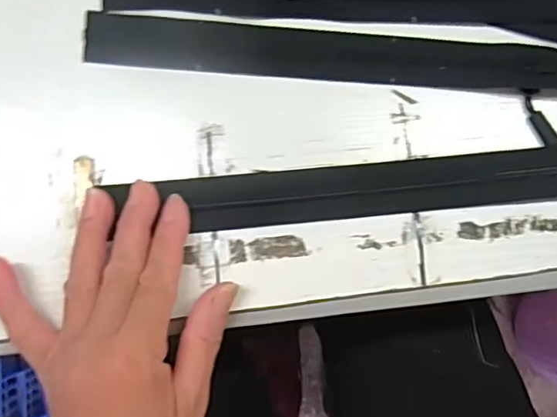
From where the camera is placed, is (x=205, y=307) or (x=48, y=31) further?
(x=48, y=31)

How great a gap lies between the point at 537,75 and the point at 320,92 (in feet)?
0.424

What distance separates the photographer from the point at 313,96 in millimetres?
333

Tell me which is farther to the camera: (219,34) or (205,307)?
(219,34)

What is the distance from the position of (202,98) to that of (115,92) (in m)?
0.049

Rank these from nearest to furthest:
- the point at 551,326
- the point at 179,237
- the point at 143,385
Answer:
the point at 143,385 < the point at 179,237 < the point at 551,326

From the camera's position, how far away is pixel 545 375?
3.454ft

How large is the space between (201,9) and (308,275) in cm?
16.5

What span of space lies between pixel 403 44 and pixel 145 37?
0.493ft

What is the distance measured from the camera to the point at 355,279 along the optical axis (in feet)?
1.051

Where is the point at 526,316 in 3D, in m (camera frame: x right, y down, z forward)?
(0.465, 0.202, 1.059)

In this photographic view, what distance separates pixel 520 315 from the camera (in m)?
1.064

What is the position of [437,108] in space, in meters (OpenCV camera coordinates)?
(0.095, -0.060, 0.334)

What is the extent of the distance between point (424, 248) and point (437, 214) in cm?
2.1

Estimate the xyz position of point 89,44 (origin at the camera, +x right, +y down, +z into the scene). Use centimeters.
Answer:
(-10.7, -9.4, 33.0)

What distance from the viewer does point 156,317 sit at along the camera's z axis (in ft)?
0.940

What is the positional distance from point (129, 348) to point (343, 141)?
161 mm

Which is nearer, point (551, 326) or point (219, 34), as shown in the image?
point (219, 34)

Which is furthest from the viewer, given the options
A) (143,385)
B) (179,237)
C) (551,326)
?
(551,326)

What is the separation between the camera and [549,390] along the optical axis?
3.446ft

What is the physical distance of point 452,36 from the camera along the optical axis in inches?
13.13

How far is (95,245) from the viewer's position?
0.303 meters

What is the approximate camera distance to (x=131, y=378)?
27.1 centimetres
